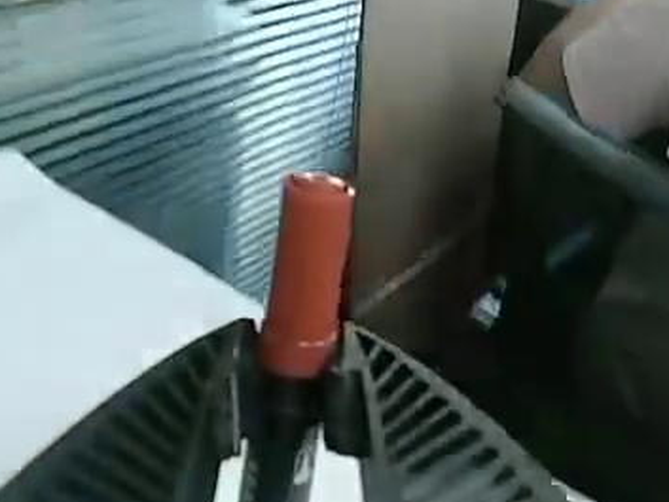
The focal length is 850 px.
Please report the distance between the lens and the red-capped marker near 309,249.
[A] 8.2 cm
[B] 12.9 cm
[B] 12.9 cm
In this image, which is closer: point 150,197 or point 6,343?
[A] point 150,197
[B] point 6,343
[B] point 6,343
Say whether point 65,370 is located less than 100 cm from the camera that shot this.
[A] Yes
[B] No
[A] Yes
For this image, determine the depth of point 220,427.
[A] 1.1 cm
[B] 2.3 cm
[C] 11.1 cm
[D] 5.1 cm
[C] 11.1 cm
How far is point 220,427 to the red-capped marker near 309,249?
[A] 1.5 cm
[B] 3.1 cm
[B] 3.1 cm
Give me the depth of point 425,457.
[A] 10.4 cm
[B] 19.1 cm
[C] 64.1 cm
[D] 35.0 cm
[A] 10.4 cm
